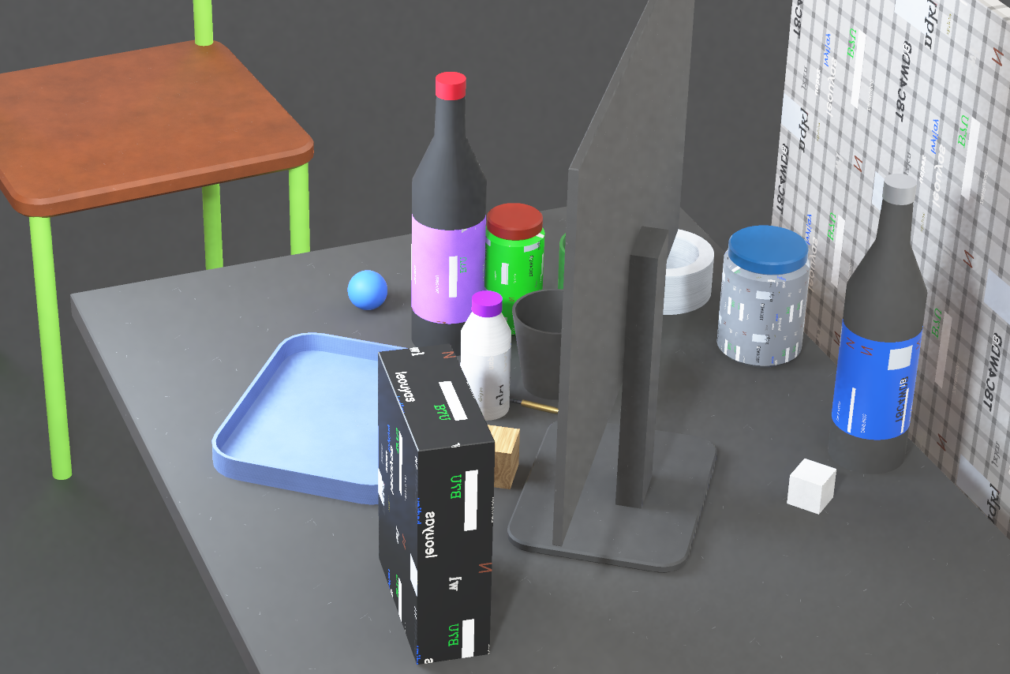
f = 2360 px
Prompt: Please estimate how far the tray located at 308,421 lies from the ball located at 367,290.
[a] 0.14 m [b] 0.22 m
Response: b

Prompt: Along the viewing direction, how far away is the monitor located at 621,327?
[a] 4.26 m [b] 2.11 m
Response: b

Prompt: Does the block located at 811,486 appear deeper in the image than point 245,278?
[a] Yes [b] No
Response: b

